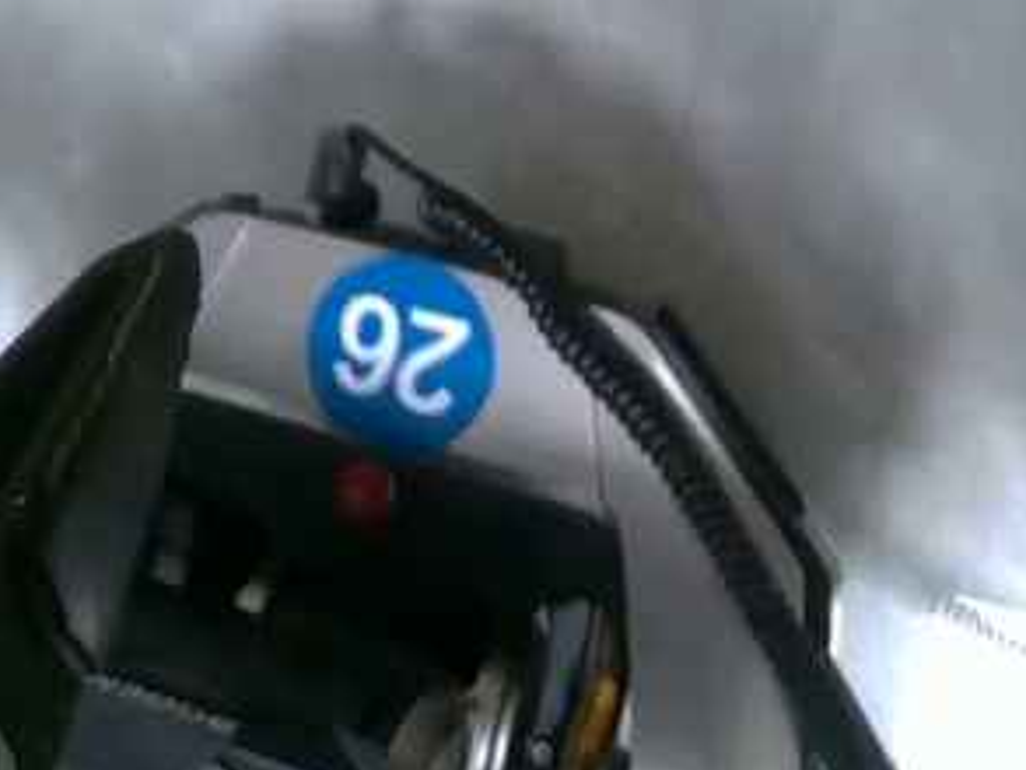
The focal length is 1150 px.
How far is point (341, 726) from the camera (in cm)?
42.3
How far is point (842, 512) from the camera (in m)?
0.759
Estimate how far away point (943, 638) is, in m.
0.754
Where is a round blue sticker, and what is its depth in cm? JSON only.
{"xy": [397, 327], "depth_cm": 55.9}
